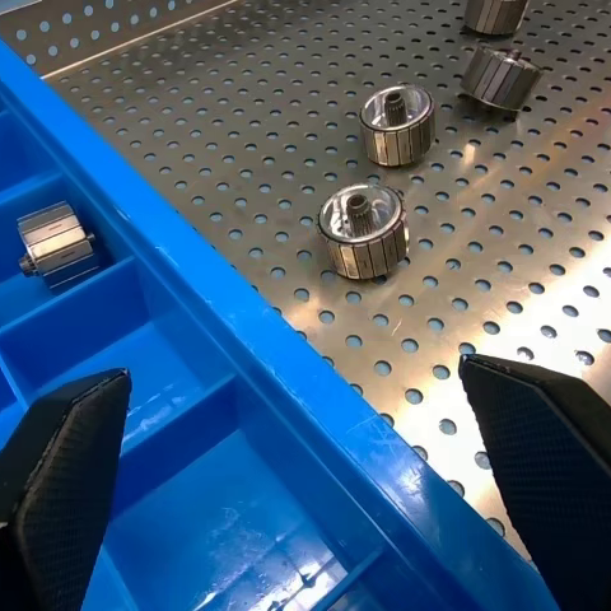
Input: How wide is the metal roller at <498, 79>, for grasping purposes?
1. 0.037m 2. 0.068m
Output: 1
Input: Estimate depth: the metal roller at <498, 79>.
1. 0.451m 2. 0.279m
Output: 2
